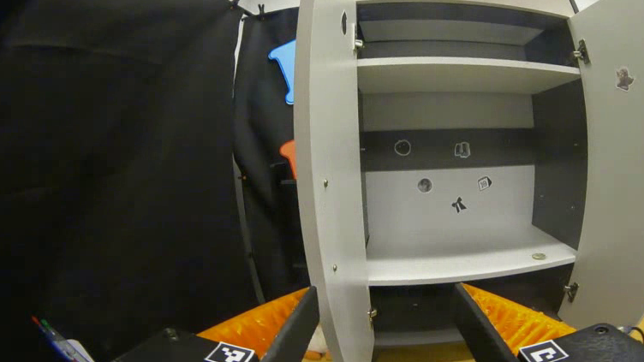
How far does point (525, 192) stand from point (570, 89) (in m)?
0.379

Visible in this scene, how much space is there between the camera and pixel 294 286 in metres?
1.228

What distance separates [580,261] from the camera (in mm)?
355

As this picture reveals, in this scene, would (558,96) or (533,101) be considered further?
(533,101)

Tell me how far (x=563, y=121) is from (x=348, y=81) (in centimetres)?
52.5

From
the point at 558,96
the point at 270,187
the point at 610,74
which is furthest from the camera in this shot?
the point at 270,187

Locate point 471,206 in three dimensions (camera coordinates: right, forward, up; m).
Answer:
(0.419, 0.690, -0.088)

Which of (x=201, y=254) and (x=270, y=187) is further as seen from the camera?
(x=270, y=187)

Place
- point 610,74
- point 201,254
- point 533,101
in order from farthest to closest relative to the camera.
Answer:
1. point 201,254
2. point 533,101
3. point 610,74

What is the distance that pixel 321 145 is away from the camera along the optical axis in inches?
10.02

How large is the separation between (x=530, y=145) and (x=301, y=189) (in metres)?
0.728

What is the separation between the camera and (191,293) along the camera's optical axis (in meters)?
0.852

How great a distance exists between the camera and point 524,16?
0.385 metres

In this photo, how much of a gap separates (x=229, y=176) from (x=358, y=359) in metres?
0.944

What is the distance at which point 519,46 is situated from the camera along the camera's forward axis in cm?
56.4

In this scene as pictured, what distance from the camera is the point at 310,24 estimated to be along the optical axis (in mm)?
219

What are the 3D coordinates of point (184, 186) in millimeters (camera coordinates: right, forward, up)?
(-496, 891, -24)

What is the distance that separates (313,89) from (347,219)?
186 mm

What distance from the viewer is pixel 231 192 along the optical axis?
1120 mm

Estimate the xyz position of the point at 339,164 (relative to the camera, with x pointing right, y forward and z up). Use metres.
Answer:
(0.020, 0.315, 0.021)

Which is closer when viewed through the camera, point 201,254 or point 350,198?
point 350,198

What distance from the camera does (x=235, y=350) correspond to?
0.081m

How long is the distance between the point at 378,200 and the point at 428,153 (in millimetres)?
207
